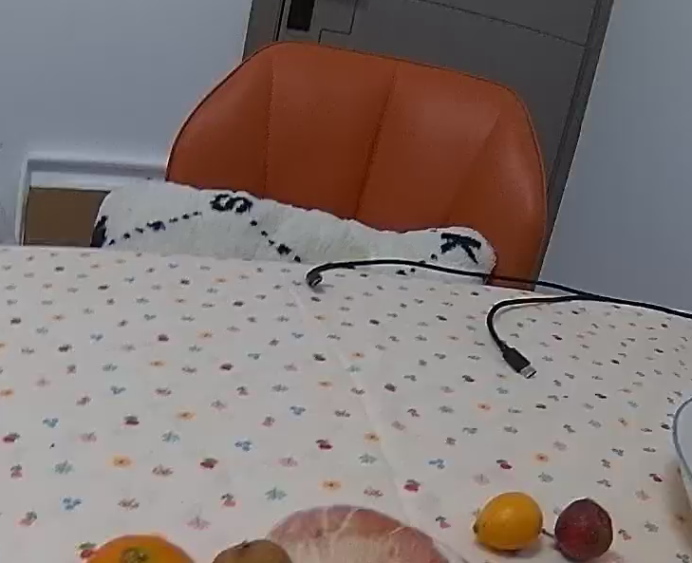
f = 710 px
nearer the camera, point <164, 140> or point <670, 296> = point <670, 296>
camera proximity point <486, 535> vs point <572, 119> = point <486, 535>
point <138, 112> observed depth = 163 centimeters
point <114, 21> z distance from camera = 154 centimeters
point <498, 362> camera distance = 45 centimeters
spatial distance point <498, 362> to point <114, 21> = 144 centimeters
